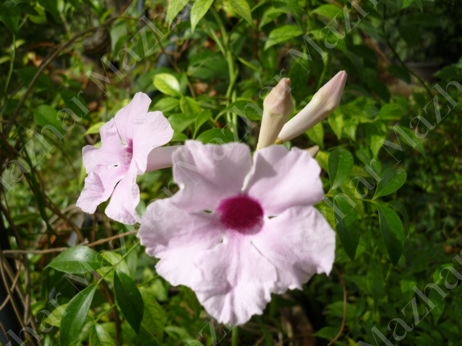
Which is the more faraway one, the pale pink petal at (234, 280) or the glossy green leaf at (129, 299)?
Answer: That would be the glossy green leaf.
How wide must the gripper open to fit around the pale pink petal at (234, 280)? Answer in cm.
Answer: Probably around 3.0 cm.
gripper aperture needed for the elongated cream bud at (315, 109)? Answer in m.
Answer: Around 0.009 m across.
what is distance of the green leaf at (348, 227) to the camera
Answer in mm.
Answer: 162 mm from the camera.
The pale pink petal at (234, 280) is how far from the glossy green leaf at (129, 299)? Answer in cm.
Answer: Straight line: 6.5 cm.
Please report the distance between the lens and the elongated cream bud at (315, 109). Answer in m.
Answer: Around 0.162 m.
